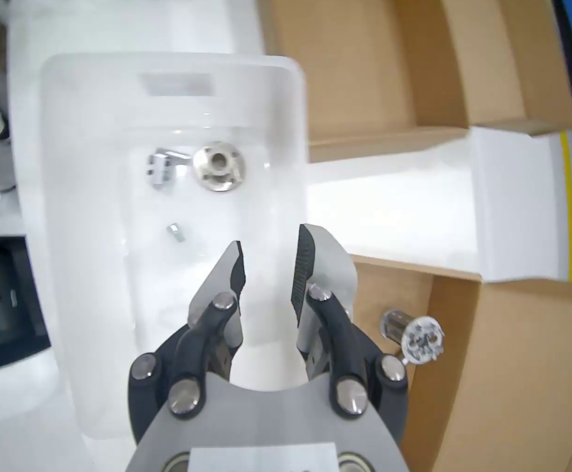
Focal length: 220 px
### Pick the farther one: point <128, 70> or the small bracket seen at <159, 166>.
The small bracket seen at <159, 166> is more distant.

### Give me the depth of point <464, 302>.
I'd estimate 28.6 cm.

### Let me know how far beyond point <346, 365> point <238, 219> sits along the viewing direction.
20.5 cm more distance.

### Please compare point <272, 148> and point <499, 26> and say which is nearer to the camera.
Point <272, 148>, it seems.

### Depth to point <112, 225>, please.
Roughly 24.0 cm from the viewpoint.

